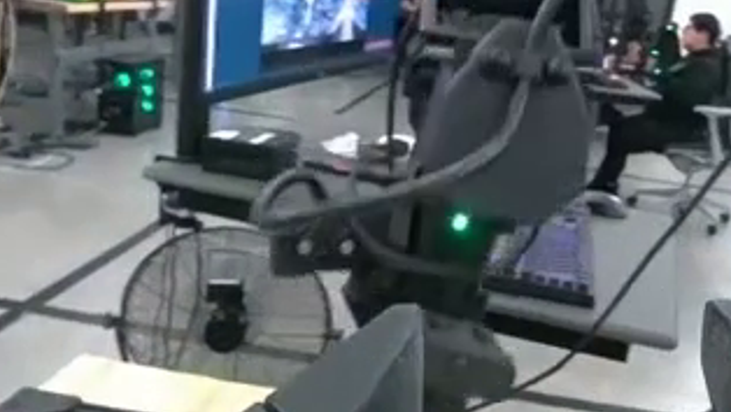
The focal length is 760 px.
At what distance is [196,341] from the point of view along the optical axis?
6.735 feet

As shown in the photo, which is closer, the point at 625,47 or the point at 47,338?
the point at 47,338

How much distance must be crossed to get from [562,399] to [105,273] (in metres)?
1.759

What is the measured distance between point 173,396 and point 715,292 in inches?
119.19

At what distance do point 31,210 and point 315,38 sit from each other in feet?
8.814

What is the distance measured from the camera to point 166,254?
201.2cm

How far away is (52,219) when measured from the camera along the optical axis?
3500 mm

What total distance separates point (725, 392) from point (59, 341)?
104.77 inches

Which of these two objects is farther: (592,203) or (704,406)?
(704,406)

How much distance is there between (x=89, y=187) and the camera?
155.37 inches

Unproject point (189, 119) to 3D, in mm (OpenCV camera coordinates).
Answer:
(-239, -121, 1107)

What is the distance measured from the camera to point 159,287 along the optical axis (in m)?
2.032

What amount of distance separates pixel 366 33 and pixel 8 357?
162.9 cm

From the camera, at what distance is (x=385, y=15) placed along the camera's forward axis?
151.1cm

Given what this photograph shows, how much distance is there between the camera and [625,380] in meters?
2.536

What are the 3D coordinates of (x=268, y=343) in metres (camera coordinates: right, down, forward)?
(-0.248, 0.368, 2.097)

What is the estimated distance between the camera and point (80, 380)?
2.738ft

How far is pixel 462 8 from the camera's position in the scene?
354 millimetres

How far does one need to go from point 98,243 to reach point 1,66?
149.8 centimetres

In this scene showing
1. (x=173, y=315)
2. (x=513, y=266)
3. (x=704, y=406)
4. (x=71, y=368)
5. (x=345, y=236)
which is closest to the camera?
(x=345, y=236)

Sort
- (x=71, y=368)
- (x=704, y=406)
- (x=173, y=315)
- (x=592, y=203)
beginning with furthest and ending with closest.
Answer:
(x=704, y=406), (x=173, y=315), (x=592, y=203), (x=71, y=368)

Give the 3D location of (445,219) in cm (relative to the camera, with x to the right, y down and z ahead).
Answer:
(3.9, 0.7, 36.0)

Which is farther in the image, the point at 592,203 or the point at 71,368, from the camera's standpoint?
the point at 592,203
